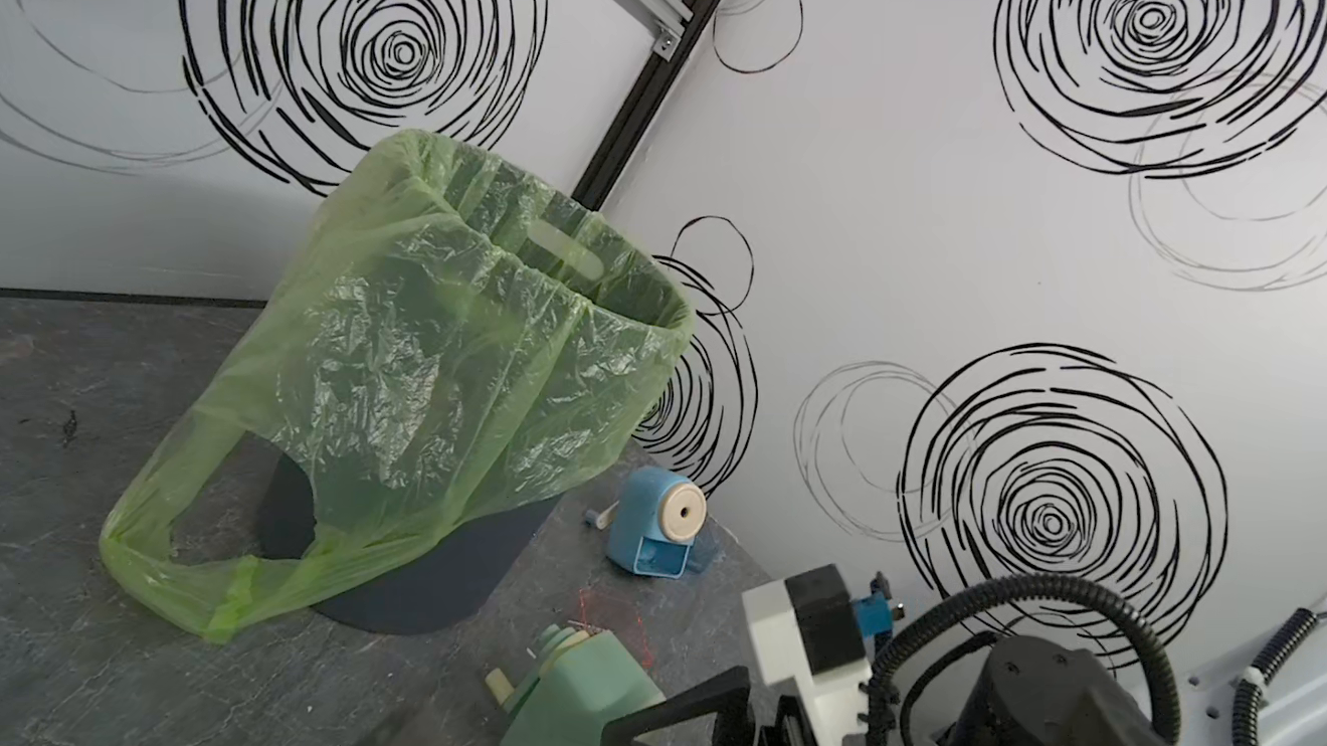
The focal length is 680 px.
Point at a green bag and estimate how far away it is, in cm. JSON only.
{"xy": [463, 344], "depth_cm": 32.0}
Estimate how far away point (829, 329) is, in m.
0.796
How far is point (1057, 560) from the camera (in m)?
0.710
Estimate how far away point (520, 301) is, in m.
0.326
